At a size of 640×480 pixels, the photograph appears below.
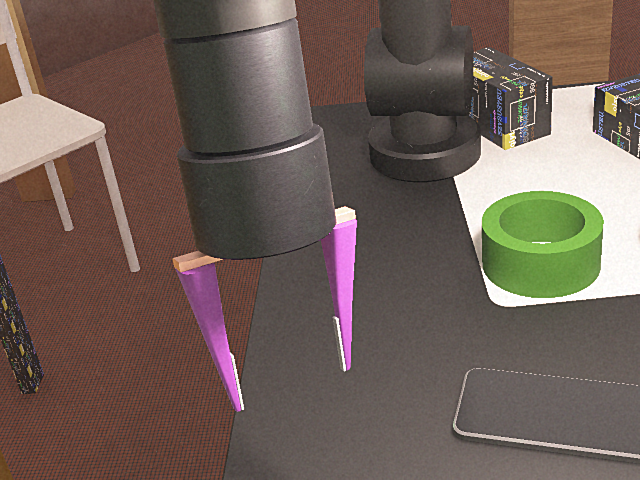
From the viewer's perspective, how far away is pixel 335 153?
1.08 meters

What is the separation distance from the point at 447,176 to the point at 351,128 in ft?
0.62

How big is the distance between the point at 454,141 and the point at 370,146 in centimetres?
9.6

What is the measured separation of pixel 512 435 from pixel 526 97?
0.48m

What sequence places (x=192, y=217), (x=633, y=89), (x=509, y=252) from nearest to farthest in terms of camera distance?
(x=192, y=217), (x=509, y=252), (x=633, y=89)

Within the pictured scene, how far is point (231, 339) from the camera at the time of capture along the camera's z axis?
7.510 ft

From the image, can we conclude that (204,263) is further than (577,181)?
No

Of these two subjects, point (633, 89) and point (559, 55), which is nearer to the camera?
point (633, 89)

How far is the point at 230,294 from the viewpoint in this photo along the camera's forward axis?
2458 millimetres

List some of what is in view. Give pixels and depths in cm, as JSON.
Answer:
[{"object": "box", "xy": [510, 99], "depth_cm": 100.5}]

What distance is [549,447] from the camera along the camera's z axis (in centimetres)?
64.1

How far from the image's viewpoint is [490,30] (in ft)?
12.87

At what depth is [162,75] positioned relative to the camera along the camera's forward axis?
12.847 feet

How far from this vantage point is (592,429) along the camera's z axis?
64.7 centimetres

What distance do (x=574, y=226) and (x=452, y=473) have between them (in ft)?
0.99

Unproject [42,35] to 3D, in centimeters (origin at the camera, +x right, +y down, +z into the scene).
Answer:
(-123.6, -91.1, 399.7)

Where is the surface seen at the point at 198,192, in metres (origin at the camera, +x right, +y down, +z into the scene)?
(-0.066, -0.026, 0.489)

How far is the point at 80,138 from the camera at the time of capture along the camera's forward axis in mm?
2333
